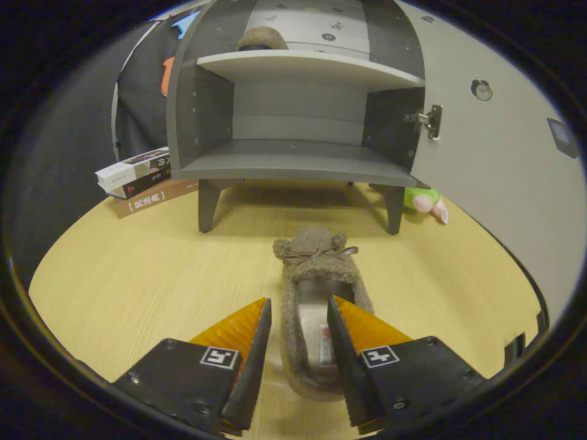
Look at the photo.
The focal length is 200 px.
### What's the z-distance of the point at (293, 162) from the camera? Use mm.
Roughly 267 millimetres

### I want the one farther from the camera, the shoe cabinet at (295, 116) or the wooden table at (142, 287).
The shoe cabinet

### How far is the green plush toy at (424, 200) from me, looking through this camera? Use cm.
Roughly 34 centimetres

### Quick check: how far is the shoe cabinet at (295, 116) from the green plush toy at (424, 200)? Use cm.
Roughly 38 centimetres

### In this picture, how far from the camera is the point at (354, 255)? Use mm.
Roughly 286 millimetres

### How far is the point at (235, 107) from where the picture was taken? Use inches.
Roughly 16 inches

